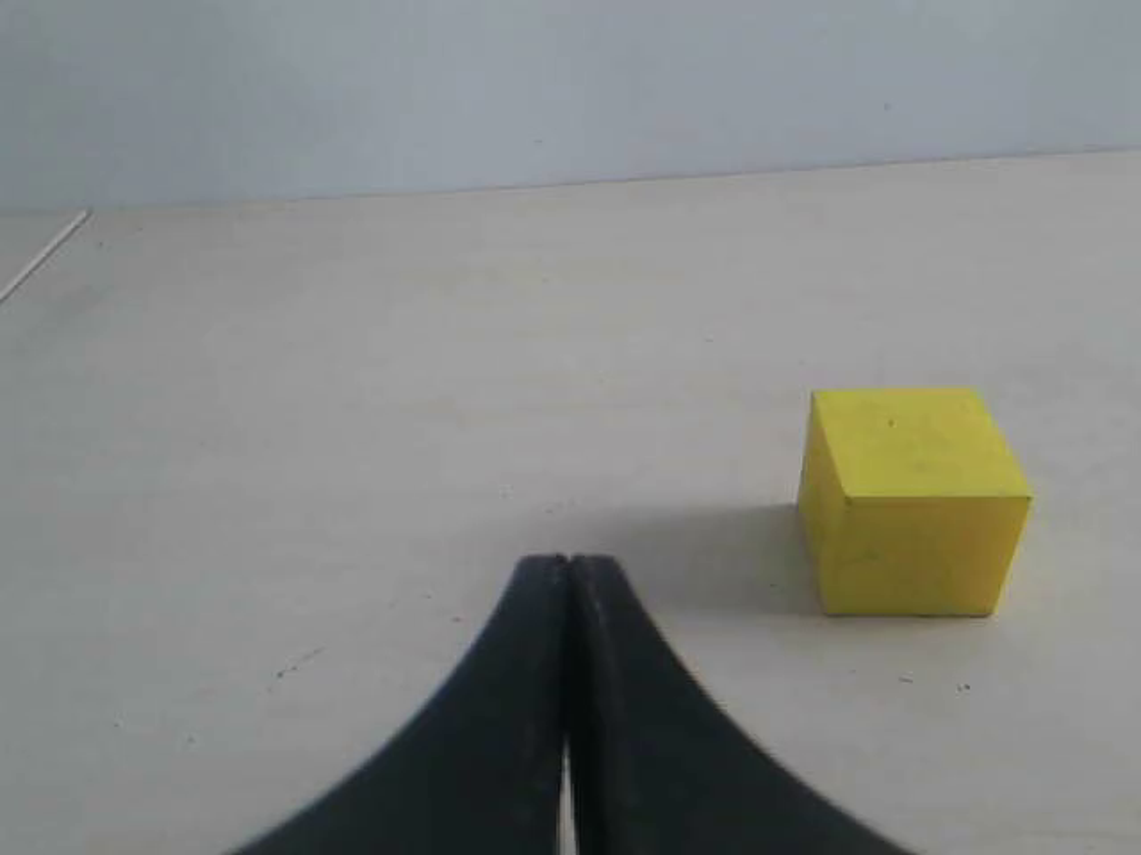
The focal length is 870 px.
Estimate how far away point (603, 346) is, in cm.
48.1
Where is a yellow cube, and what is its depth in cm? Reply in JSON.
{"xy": [913, 503], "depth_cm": 28.6}
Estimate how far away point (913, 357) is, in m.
0.450
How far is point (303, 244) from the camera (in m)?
0.614
